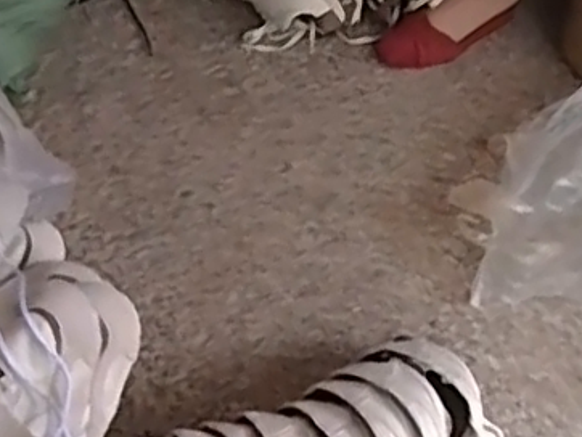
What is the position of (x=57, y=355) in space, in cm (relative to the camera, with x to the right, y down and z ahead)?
(-17.9, 10.5, 70.0)

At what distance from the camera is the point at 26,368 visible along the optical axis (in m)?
0.696

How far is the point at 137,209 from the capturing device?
3.457 ft

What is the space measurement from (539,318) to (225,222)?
36.4 centimetres

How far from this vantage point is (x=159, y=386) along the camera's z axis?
92.4 cm

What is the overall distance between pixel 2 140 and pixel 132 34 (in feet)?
1.090

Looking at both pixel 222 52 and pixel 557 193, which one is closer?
pixel 557 193

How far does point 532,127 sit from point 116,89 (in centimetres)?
52.1

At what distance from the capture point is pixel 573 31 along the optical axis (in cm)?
125.1

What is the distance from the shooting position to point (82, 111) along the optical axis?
1.118m

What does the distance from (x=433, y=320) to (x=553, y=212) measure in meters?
0.210

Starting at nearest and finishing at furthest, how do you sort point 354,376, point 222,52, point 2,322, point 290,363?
1. point 2,322
2. point 354,376
3. point 290,363
4. point 222,52

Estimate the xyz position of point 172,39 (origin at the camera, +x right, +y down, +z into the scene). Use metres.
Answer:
(-0.159, -0.241, 1.211)

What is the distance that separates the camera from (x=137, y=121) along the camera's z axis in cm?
112.2

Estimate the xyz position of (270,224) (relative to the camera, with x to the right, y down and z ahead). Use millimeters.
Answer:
(-23, 6, 1048)

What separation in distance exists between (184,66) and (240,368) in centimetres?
44.1

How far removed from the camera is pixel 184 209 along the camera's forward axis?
1.054 meters

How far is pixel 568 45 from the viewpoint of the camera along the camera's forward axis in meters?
1.272

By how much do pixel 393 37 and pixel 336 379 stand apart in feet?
1.881

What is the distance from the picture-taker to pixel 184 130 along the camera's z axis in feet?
3.661

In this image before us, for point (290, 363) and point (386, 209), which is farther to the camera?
point (386, 209)

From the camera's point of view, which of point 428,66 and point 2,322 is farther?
point 428,66

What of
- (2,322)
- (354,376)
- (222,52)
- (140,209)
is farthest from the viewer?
(222,52)
